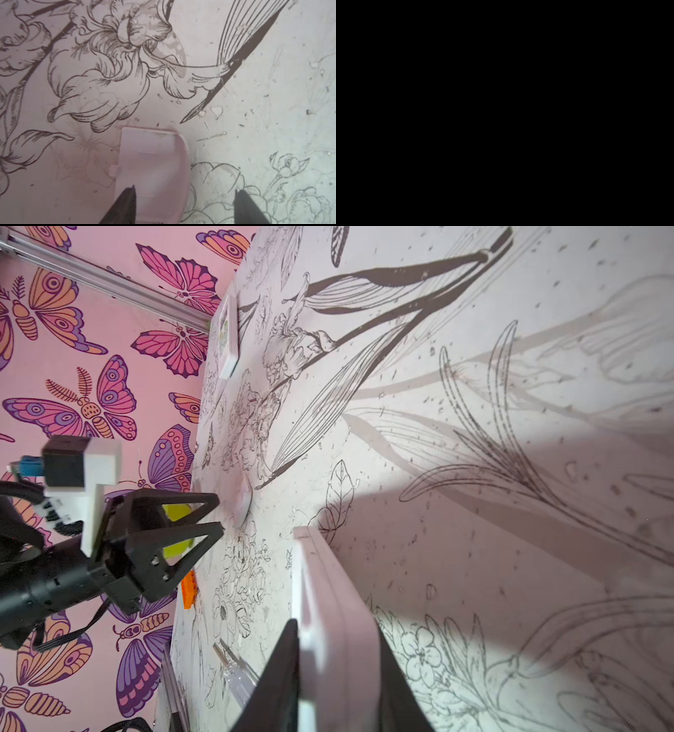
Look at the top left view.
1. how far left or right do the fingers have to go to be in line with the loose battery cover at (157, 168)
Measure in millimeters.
15 left
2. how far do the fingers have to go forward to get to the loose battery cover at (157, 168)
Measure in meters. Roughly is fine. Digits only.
0.03
